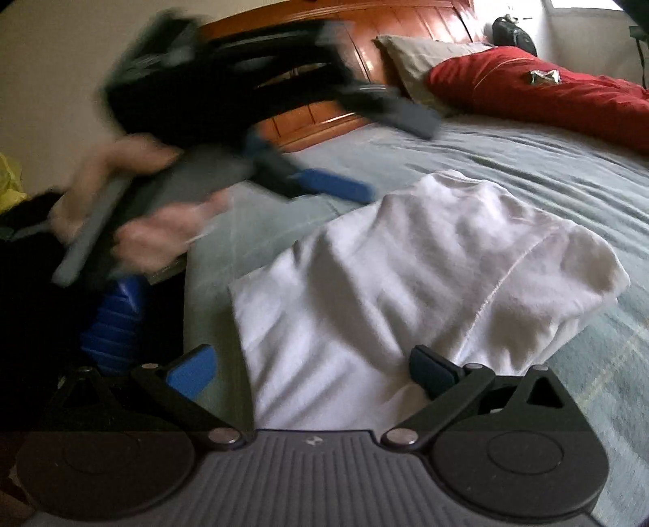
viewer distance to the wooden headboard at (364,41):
777 millimeters
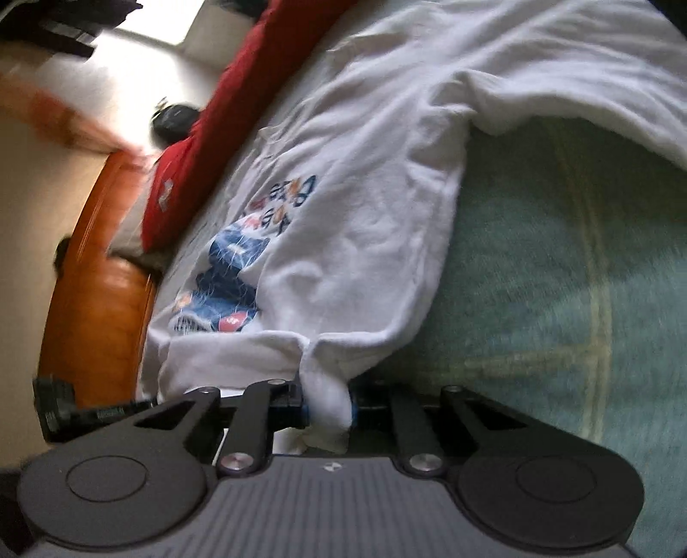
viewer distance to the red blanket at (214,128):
574 millimeters
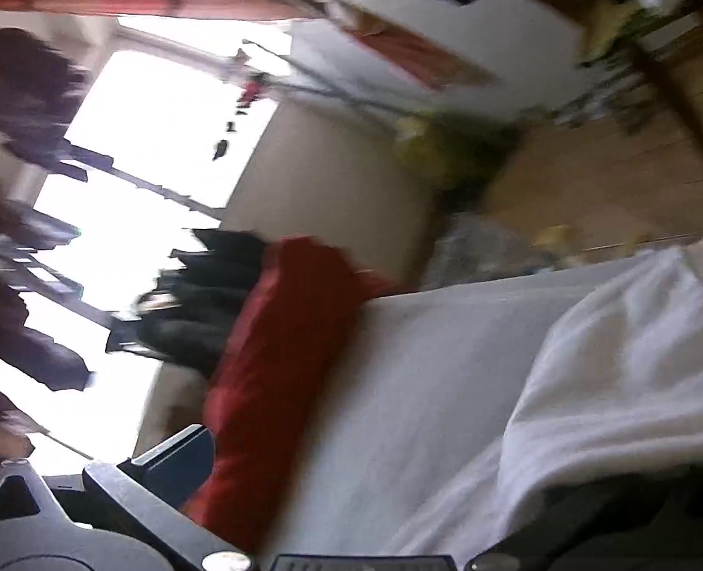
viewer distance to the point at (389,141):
2381 millimeters
